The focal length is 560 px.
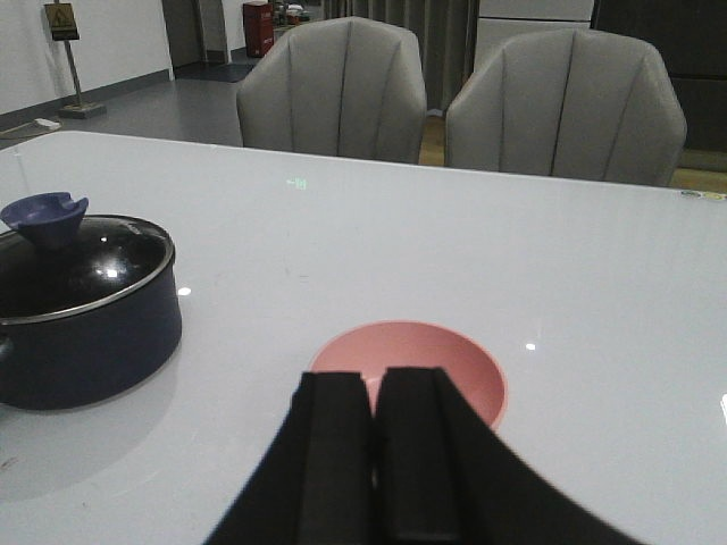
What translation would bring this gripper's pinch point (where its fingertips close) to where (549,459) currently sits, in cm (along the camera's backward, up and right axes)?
(-27.0, -10.5, 12.7)

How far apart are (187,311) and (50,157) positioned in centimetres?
60.1

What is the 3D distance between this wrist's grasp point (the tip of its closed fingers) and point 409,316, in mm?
426

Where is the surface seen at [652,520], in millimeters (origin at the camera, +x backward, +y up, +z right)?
(-345, -160, 179)

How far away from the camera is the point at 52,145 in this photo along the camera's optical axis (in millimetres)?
1018

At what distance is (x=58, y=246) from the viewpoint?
1.435 feet

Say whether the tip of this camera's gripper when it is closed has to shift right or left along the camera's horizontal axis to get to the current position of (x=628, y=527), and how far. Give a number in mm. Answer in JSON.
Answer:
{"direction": "right", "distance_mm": 159}

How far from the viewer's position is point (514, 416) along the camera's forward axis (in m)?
0.421

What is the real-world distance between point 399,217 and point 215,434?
41.5 cm

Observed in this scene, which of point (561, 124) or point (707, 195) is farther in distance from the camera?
point (561, 124)

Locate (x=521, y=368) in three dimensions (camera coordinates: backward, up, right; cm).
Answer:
(-47.1, -9.2, 13.6)

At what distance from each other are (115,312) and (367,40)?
1138mm

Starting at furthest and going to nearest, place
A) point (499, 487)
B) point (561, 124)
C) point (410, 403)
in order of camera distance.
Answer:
point (561, 124), point (410, 403), point (499, 487)

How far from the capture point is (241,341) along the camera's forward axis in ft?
1.652

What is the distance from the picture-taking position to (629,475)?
0.376m

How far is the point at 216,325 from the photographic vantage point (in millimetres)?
525

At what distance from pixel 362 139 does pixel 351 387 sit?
134.0cm

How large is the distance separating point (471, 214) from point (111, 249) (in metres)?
0.466

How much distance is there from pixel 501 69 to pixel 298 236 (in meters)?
0.767

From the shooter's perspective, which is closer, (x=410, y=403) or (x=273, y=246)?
(x=410, y=403)

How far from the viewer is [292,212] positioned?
29.76 inches

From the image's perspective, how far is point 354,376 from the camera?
0.350 ft

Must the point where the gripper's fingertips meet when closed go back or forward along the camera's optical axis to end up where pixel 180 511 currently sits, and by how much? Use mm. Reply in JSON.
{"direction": "forward", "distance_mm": 234}

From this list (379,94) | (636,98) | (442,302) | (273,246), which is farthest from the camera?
(379,94)

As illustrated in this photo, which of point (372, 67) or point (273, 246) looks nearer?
point (273, 246)

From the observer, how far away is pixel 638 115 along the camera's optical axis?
1136 mm

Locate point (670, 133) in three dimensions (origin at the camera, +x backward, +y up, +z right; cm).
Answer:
(-108.2, 24.2, 59.5)
